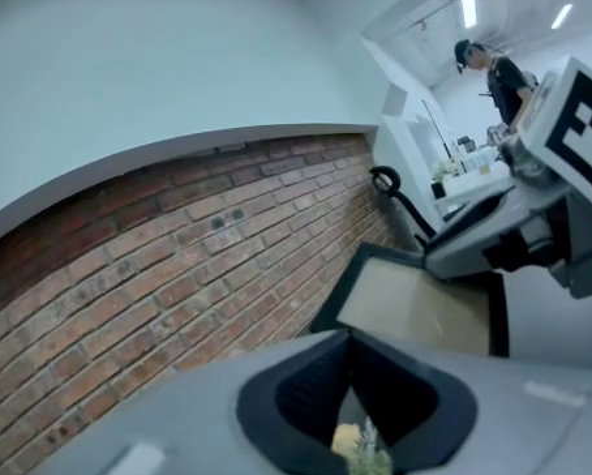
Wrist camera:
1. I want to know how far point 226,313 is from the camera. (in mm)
557 millimeters
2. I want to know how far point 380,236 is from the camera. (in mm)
1044 millimeters
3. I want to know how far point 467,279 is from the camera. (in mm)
138 millimeters
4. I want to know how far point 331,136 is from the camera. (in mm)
1018 millimeters
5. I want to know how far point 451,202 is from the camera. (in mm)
1073 millimeters
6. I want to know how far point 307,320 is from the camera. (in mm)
683 millimeters
